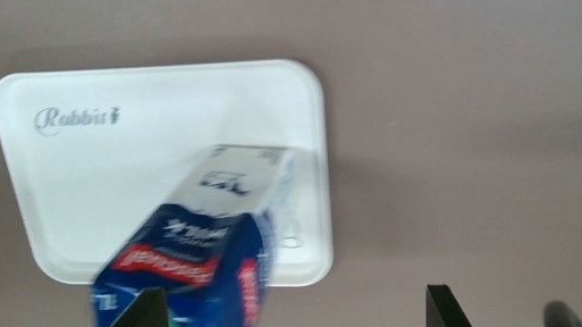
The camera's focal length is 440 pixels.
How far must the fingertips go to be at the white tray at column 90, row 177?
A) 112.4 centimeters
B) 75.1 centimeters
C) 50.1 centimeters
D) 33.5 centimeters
D

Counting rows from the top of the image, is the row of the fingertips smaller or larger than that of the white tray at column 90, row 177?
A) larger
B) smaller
A

